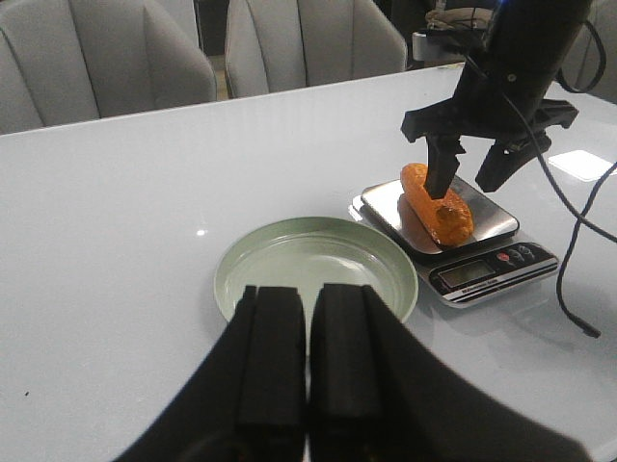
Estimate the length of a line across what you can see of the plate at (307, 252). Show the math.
Real size ≈ 19.6 cm
Opposite edges: (214, 284), (411, 262)
Apparent size = √((411 − 214)² + (284 − 262)²) = 198 px
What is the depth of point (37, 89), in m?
1.004
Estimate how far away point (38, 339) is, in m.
0.436
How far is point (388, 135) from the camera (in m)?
0.797
